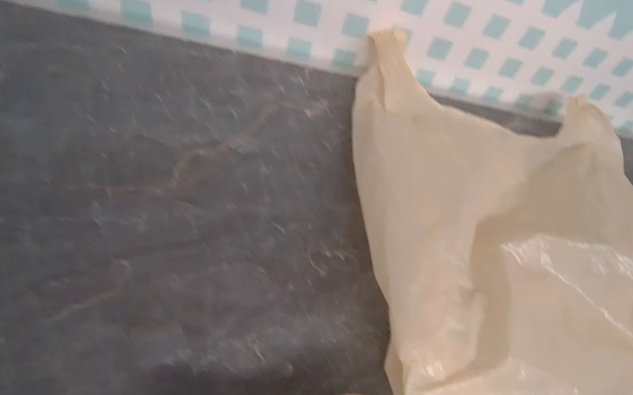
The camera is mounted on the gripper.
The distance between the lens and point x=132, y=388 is 31.5 centimetres.
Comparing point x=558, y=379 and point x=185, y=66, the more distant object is point x=185, y=66.
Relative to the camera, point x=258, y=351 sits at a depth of 34.4 centimetres.
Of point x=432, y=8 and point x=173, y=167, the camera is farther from point x=432, y=8.
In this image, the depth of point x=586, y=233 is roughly 35.6 centimetres.
